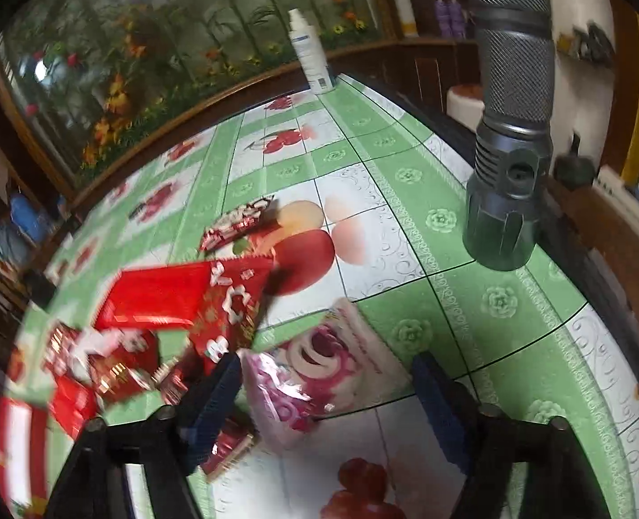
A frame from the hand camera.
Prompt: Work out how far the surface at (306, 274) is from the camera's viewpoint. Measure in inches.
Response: About 6.7 in.

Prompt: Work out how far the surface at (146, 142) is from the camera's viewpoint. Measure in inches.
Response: About 38.5 in.

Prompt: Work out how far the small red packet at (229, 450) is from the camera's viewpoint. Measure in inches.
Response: About 4.1 in.

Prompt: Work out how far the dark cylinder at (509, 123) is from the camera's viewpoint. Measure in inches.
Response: About 3.1 in.

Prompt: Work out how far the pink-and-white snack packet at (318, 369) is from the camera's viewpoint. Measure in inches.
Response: About 4.0 in.

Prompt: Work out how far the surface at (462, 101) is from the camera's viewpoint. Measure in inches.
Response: About 30.5 in.

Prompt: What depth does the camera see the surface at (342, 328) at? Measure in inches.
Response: Maybe 5.0 in.

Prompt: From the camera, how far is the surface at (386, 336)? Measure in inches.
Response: The depth is 5.1 in.

